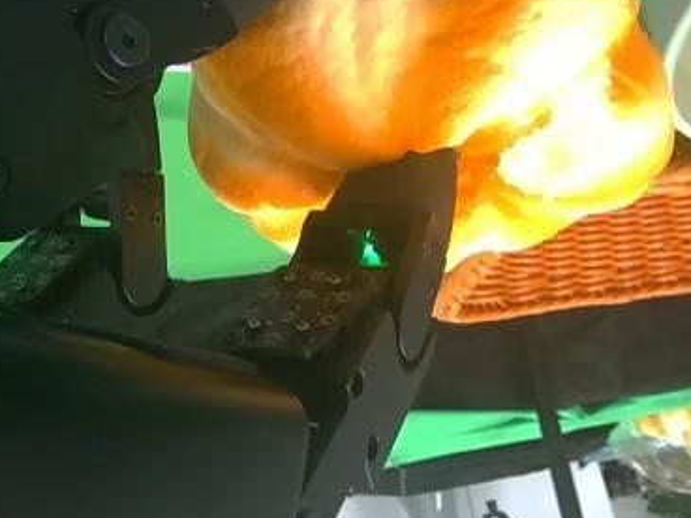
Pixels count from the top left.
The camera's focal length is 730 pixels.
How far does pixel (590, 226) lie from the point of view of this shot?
45.7 centimetres.
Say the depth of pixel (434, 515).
166.6 centimetres.
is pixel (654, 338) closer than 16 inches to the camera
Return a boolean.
False
